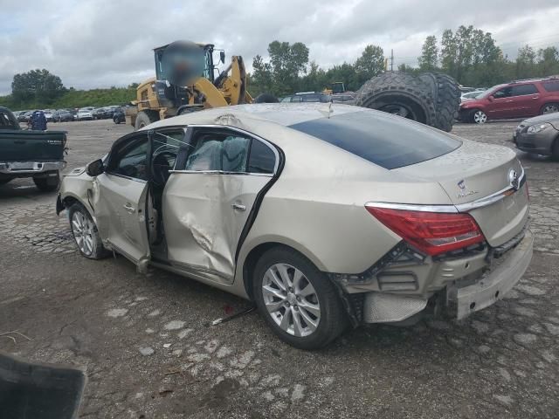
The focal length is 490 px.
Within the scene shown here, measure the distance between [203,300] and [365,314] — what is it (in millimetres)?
1661

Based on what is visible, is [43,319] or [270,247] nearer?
[270,247]

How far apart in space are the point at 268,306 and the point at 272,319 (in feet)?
0.29

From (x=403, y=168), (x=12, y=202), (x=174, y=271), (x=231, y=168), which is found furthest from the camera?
(x=12, y=202)

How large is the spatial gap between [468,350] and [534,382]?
0.43 meters

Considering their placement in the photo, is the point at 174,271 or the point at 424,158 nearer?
the point at 424,158

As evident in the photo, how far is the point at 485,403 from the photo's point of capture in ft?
8.48

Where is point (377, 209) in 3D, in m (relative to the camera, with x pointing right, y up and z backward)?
(0.53, 0.00, -2.62)

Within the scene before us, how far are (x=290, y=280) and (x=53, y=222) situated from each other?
524 cm

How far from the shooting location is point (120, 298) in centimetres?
421

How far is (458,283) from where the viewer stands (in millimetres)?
2711

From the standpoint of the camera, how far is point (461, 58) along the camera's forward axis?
2943 inches

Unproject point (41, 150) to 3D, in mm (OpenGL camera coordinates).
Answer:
(-4325, 1071, -8836)

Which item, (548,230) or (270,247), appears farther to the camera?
(548,230)

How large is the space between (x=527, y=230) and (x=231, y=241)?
2.03 metres

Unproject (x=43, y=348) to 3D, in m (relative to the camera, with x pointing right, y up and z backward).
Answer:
(-1.68, -0.99, -3.45)

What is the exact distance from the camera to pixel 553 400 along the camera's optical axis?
258cm

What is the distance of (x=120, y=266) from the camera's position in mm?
5004

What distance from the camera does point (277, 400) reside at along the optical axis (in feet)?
8.99

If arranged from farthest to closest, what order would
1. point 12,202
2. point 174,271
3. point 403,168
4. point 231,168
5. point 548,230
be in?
point 12,202 → point 548,230 → point 174,271 → point 231,168 → point 403,168

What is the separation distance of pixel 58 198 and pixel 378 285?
4.32 m

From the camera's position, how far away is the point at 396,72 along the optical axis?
8.26 m

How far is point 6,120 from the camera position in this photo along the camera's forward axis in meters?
10.1
